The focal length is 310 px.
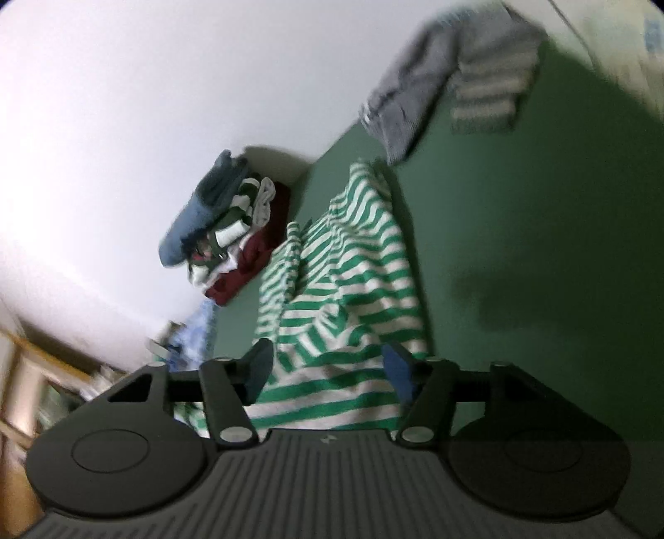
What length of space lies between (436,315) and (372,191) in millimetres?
156

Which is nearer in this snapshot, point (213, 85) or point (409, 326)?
point (409, 326)

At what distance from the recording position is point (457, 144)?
28.5 cm

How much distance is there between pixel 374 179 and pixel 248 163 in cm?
36.8

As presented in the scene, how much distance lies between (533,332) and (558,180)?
11.5 cm

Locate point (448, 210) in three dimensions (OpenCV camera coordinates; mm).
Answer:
(108, -52, 261)

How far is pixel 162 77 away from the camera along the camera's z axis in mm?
453

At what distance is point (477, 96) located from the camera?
0.898 feet

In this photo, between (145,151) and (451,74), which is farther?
(145,151)

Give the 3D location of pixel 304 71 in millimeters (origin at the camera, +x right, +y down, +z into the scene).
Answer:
(-43, -352, 473)

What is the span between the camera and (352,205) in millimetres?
364

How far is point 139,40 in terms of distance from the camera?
380 mm

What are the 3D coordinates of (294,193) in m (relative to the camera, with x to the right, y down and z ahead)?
(-0.072, -0.157, 0.632)

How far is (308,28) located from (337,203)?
32.1 cm

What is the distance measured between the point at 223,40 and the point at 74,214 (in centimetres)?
71.0

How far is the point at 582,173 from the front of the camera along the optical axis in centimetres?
15.8

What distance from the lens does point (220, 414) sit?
0.202 feet

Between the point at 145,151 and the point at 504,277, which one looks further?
the point at 145,151

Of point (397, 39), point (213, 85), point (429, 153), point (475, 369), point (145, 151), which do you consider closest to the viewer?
point (475, 369)

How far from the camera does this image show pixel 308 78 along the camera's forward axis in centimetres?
48.2

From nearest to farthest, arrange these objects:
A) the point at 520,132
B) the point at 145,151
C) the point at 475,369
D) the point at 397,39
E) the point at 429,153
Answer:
the point at 475,369 → the point at 520,132 → the point at 429,153 → the point at 397,39 → the point at 145,151

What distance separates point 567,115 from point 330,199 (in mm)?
358

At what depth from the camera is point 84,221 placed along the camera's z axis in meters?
0.728
